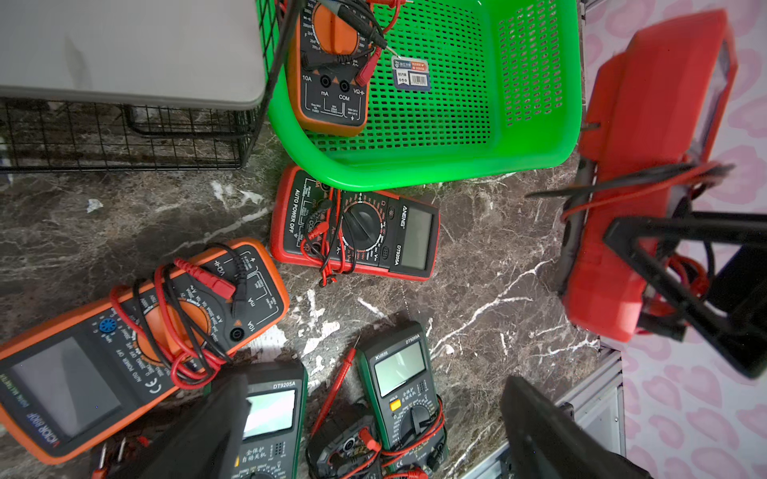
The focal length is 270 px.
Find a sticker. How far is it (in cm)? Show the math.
Position in the image: (411, 75)
Opposite edges: (410, 90), (412, 58)
Apparent span = sqrt((412 - 410)^2 + (90 - 58)^2) = 32 px
Real span: about 3.6 cm
Distance = focal length * real span / apparent span = 270 * 3.6 / 32 = 30.4 cm
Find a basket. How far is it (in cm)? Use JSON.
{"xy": [496, 118], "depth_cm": 39.4}
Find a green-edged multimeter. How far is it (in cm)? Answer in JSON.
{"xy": [392, 356], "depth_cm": 30.0}
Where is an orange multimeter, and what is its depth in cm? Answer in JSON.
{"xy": [84, 376], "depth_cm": 17.4}
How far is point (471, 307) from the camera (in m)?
0.393
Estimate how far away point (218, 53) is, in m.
0.101
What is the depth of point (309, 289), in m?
0.283
